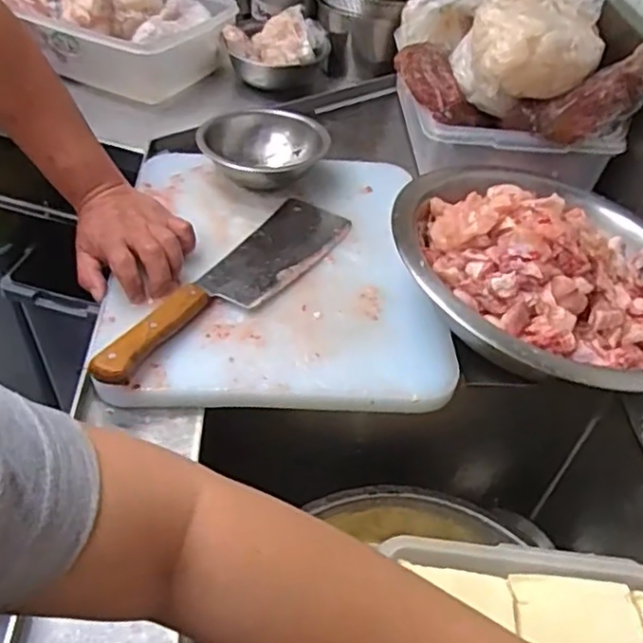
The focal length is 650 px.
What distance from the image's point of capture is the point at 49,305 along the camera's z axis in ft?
3.747

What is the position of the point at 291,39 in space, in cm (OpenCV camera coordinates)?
(-4.8, -45.5, 104.2)

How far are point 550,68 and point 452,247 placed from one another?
0.279 metres

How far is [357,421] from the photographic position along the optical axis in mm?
643

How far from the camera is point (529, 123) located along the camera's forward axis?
0.795 meters

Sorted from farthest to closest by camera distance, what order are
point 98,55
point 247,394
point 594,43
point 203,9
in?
point 203,9 > point 98,55 > point 594,43 > point 247,394

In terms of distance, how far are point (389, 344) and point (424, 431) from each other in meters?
0.125

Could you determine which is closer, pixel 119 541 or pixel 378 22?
pixel 119 541

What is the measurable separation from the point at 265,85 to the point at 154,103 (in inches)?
7.05

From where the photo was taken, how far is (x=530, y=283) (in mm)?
598

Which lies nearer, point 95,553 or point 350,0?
point 95,553

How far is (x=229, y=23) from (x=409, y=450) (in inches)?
30.15

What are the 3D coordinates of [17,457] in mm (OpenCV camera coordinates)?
(-104, 47, 222)

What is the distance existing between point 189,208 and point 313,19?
51.8 centimetres

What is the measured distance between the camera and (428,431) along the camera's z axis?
27.16 inches

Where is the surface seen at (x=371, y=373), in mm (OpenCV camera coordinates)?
(46, 48, 595)

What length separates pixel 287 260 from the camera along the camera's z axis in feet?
2.291

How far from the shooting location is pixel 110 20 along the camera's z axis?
1005mm

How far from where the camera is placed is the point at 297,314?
0.650 metres

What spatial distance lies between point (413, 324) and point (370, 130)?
19.25 inches

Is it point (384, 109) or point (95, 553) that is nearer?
point (95, 553)

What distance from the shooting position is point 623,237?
2.310 feet

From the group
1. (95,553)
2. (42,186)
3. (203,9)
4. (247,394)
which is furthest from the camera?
(42,186)
